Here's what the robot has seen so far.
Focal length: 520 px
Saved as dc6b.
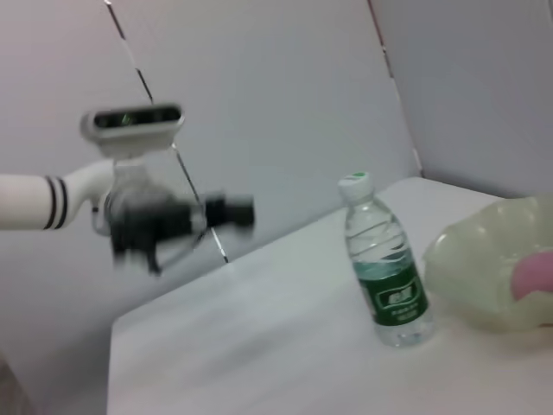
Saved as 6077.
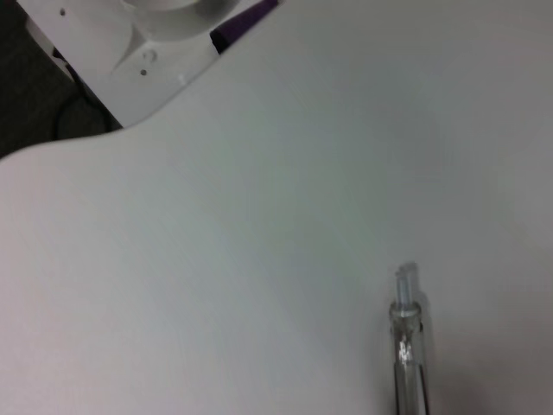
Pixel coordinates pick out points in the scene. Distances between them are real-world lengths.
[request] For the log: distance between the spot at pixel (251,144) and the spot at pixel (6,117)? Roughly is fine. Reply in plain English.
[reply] Estimated: 37 inches.
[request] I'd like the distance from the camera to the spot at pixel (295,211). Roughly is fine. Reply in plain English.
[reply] Roughly 8 inches.
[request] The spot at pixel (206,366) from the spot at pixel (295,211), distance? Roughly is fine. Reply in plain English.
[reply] I'd say 3 inches.
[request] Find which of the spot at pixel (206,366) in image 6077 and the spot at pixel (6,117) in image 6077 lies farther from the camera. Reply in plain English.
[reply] The spot at pixel (6,117) in image 6077, by depth.
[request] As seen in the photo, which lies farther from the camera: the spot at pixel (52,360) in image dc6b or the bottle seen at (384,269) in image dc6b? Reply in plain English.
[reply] The spot at pixel (52,360) in image dc6b, it's more distant.
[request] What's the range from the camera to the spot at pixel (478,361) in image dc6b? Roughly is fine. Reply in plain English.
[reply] That's 19 inches.
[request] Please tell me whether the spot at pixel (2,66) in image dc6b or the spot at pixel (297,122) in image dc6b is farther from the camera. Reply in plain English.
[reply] My answer is the spot at pixel (297,122) in image dc6b.
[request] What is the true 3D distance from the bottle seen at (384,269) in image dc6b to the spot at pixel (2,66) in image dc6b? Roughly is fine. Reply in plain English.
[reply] Looks like 25 inches.
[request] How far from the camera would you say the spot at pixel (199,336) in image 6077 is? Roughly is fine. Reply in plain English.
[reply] Somewhere near 8 inches.
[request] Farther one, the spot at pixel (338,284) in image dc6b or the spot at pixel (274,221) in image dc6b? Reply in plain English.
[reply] The more distant is the spot at pixel (274,221) in image dc6b.
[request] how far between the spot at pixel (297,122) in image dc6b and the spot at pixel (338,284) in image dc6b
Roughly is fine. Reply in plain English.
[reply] My estimate is 13 inches.
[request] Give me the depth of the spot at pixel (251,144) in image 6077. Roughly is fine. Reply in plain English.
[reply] Close to 8 inches.
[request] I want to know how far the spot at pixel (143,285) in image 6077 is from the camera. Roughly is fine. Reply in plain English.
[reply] It's about 8 inches away.
